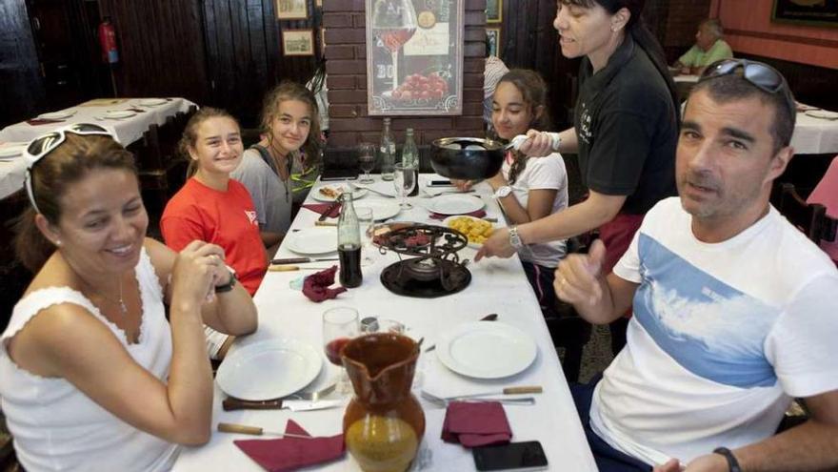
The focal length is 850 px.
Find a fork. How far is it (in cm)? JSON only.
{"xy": [477, 400], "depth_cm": 170.4}
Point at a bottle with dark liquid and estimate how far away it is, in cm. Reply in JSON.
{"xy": [349, 243], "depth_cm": 221.5}
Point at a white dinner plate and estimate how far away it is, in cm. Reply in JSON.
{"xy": [269, 369], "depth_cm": 180.9}
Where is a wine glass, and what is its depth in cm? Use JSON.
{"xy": [339, 338], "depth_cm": 176.5}
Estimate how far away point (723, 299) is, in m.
1.672
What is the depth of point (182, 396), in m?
1.587
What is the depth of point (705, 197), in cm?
168.8
